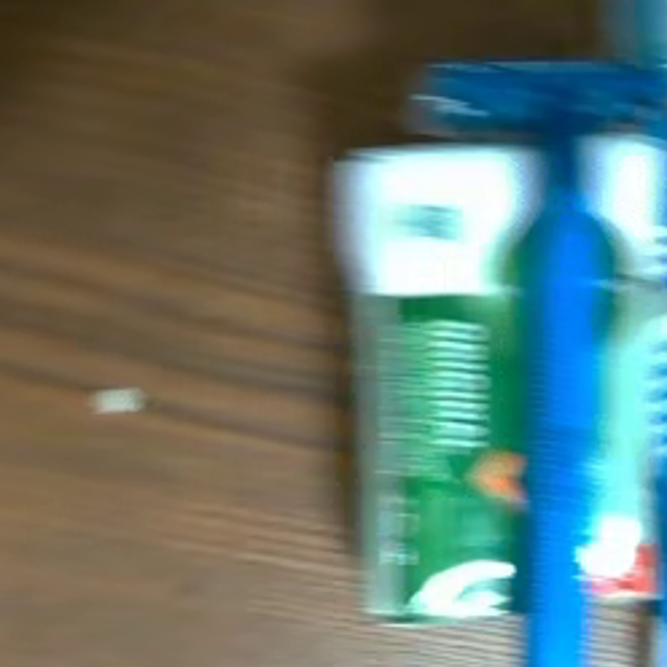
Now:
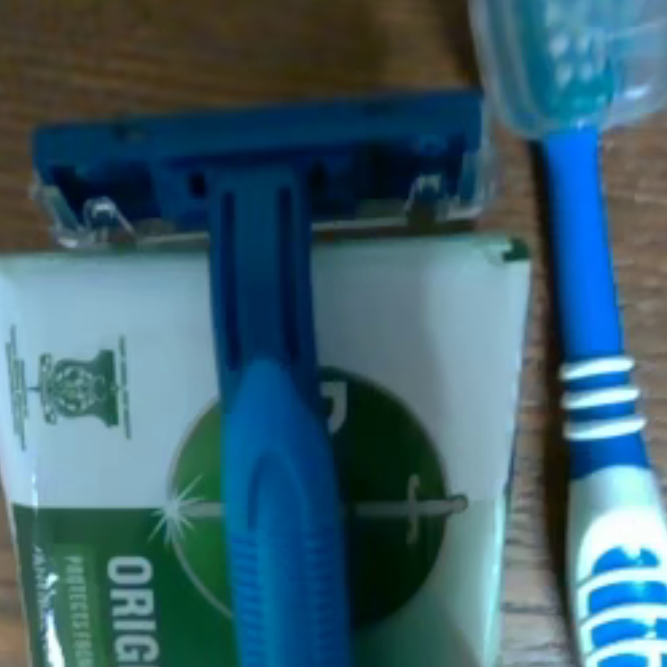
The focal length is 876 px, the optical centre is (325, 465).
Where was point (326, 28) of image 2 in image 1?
[519, 21]
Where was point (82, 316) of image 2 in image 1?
[429, 158]
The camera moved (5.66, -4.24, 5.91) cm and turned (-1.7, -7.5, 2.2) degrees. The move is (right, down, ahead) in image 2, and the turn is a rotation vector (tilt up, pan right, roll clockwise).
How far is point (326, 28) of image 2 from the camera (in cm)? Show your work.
Match in image 1: (519, 21)
Lens distortion: small
With the camera's turn undone = (519, 21) rotated by (1.7, 7.5, -2.2) degrees = (629, -40)
Parallax in x = 629 − 326 = 303 px
Pixels from centre = 629 − 325 = 304 px
Depth = (focal length × move right − pixels from centre × move ahead) / parallax = (876 × 5.66 − 304 × 5.91) / 303 = (4958.16 − 1796.64) / 303 = 3161.52 / 303 = 10.4 cm
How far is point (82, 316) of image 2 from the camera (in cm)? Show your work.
Match in image 1: (429, 158)
Lens distortion: small
With the camera's turn undone = (429, 158) rotated by (1.7, 7.5, -2.2) degrees = (537, 115)
Parallax in x = 537 − 82 = 455 px
Pixels from centre = 537 − 325 = 212 px
Depth = (focal length × move right − pixels from centre × move ahead) / parallax = (876 × 5.66 − 212 × 5.91) / 455 = (4958.16 − 1252.92) / 455 = 3705.24 / 455 = 8.1 cm
